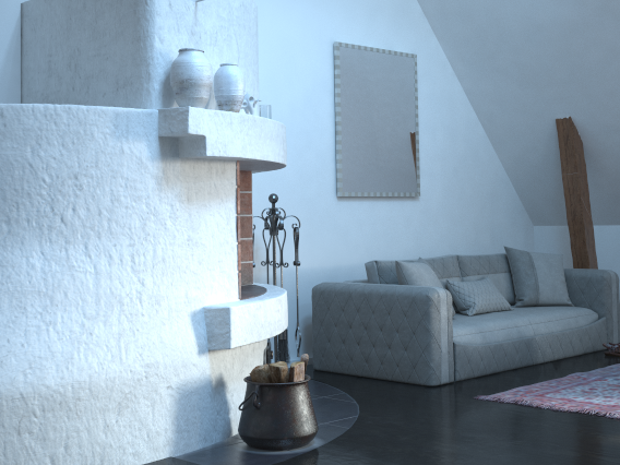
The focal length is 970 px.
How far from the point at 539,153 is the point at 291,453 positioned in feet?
15.9

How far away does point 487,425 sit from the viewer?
5.02m

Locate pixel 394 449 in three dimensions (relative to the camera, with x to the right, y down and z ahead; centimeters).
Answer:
(39, 99, 455)

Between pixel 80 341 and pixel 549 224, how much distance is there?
234 inches

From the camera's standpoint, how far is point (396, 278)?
22.5 ft

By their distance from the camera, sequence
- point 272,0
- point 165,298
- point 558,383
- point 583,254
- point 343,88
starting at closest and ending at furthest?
point 165,298, point 558,383, point 272,0, point 343,88, point 583,254

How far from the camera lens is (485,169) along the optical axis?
8.72 m

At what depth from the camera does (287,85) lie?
7.02 metres

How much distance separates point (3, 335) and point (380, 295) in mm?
2960

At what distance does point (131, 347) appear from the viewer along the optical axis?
14.2 ft

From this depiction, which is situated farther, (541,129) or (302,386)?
(541,129)

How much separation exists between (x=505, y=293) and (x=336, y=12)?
101 inches

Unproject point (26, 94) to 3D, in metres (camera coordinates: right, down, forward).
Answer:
(-1.57, -0.77, 5.31)

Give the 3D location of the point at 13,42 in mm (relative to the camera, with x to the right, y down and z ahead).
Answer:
(-1648, -1058, 5310)

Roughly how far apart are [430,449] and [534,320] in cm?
275

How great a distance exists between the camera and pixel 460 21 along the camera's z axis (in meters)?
7.97

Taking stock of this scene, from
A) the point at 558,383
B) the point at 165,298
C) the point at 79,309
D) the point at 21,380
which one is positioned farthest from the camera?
the point at 558,383

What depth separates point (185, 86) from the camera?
4466 mm

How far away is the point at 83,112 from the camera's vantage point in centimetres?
429

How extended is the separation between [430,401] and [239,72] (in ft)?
7.42

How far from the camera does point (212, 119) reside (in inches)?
179

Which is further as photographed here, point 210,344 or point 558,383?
point 558,383
